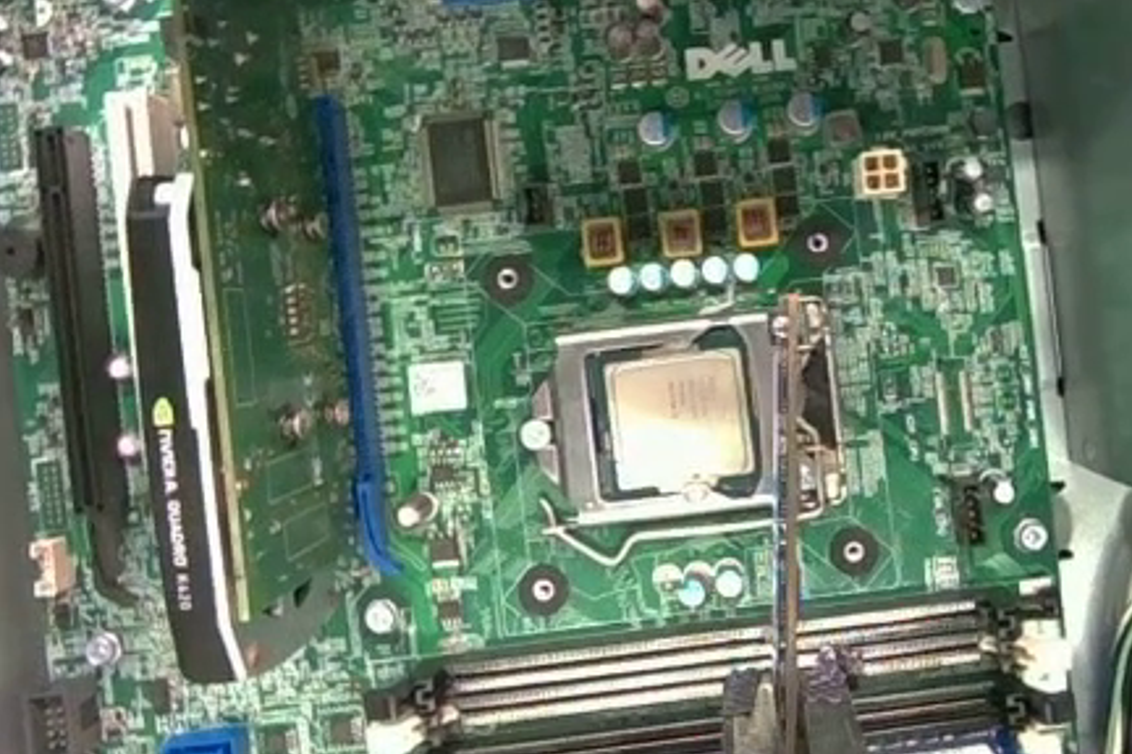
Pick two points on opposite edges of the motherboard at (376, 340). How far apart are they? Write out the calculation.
True size: about 24.4 cm
Opposite edges: (17, 358), (1027, 309)
Size in pixels = sqrt((1027 - 17)^2 + (358 - 309)^2) = 1011 px
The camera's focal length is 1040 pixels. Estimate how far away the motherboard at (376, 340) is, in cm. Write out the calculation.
Depth = focal length * true size / size in pixels = 1040 * 24.4 / 1011 = 25.1 cm
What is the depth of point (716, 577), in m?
0.248
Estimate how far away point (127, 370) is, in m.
0.235
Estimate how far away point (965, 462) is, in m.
0.254
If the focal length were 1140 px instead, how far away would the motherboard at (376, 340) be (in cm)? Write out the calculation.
Depth = focal length * true size / size in pixels = 1140 * 24.4 / 1011 = 27.5 cm
